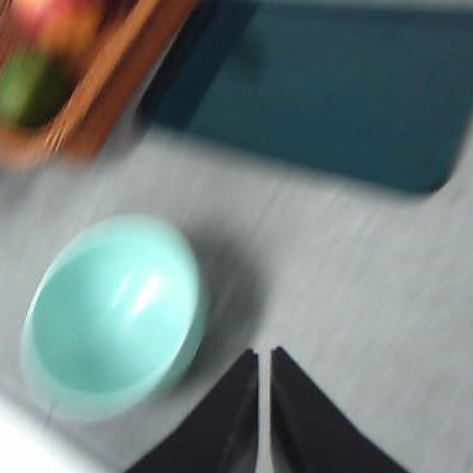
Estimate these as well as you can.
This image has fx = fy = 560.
How far apart sideways are the gripper tips and the teal bowl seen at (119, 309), and in what direction, in mm? left 102 mm
find the forward offset of the teal bowl from the fingertips along the tool axis
(Unit: mm) about 248 mm
